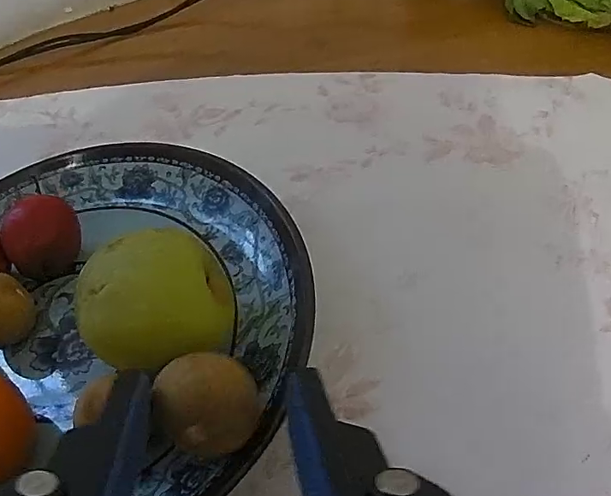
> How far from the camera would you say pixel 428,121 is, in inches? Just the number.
9
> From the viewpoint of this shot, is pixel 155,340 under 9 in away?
Yes.
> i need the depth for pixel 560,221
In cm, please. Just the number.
19
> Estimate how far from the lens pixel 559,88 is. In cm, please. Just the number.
25
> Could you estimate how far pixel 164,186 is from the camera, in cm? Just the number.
21
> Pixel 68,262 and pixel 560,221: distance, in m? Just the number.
0.19
